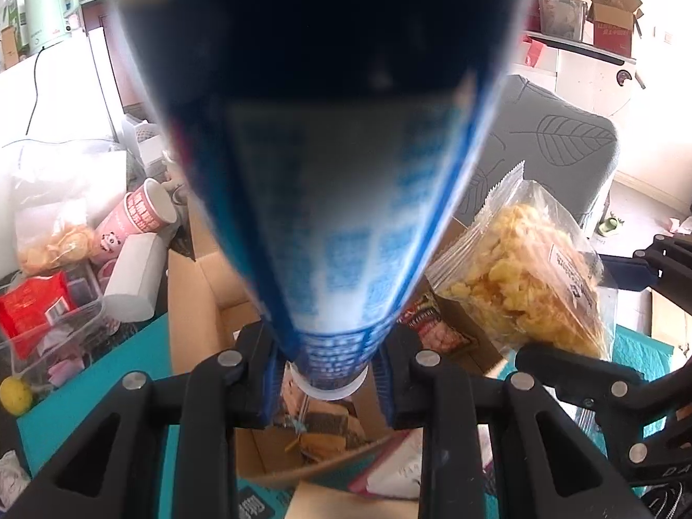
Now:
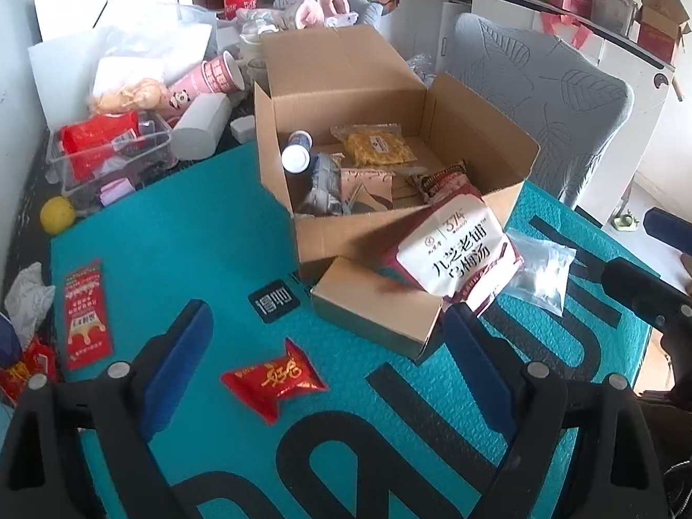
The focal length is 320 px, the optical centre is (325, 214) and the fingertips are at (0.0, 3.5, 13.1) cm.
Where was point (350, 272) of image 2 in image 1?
[318, 497]
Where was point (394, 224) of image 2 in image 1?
[355, 458]
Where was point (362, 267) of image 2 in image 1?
[331, 489]
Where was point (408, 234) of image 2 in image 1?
[374, 468]
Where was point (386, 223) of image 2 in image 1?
[344, 459]
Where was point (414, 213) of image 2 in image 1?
[379, 444]
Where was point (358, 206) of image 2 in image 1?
[312, 417]
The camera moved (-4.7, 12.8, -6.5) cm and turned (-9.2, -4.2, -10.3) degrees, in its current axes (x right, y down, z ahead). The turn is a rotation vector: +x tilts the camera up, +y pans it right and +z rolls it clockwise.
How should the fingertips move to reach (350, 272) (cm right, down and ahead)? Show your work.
Match in image 1: (318, 497)
Lens distortion: too large to triangulate
Estimated depth ~ 26.7 cm
Right of the camera = (x - centre x) * depth / focal length = (350 - 325) * 26.7 / 320 = 2.1 cm
Down from the camera = (y - centre y) * depth / focal length = (272 - 214) * 26.7 / 320 = 4.8 cm
Offset = (right, down, depth) - fingertips = (2.1, 4.8, 26.7) - (0.0, 3.5, 13.1) = (2.1, 1.3, 13.6) cm
Between the fingers? no
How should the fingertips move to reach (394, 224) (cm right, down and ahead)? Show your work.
Match in image 1: (355, 458)
Lens distortion: too large to triangulate
Estimated depth ~ 26.0 cm
Right of the camera = (x - centre x) * depth / focal length = (394 - 325) * 26.0 / 320 = 5.6 cm
Down from the camera = (y - centre y) * depth / focal length = (224 - 214) * 26.0 / 320 = 0.8 cm
Offset = (right, down, depth) - fingertips = (5.6, 0.8, 26.0) - (0.0, 3.5, 13.1) = (5.6, -2.7, 12.9) cm
Between the fingers? no
